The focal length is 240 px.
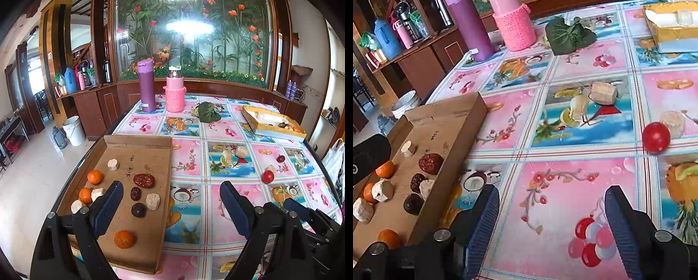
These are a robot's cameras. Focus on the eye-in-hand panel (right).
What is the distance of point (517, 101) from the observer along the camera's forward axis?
368 mm

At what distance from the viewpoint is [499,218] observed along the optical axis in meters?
0.227

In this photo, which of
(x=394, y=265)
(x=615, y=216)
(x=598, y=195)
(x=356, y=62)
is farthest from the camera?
(x=356, y=62)

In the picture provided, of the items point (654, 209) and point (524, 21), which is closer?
point (654, 209)

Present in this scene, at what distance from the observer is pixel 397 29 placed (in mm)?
1410

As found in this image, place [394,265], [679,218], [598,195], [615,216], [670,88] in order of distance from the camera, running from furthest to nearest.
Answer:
[670,88], [598,195], [679,218], [615,216], [394,265]

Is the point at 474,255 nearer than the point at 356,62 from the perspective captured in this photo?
Yes

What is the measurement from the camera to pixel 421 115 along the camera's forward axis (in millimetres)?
433

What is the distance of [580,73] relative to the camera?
0.360m

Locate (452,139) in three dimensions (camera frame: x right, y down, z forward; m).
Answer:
(-0.115, 0.000, 0.356)

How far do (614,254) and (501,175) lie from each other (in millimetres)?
154

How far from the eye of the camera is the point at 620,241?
0.086m

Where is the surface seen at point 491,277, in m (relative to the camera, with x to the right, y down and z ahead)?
(-0.033, 0.122, 0.183)

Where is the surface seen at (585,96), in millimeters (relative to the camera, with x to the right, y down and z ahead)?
(82, -60, 312)

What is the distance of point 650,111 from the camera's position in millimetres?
248

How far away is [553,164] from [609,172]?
0.062 meters

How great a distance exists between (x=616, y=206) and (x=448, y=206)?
22.0 centimetres

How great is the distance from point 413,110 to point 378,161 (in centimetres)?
34.6

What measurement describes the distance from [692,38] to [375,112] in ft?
13.546

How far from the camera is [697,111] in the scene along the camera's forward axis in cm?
21.7

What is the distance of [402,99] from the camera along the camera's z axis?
1.958 meters

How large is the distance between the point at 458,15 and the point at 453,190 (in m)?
0.435

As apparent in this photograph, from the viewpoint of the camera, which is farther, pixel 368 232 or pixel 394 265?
pixel 368 232
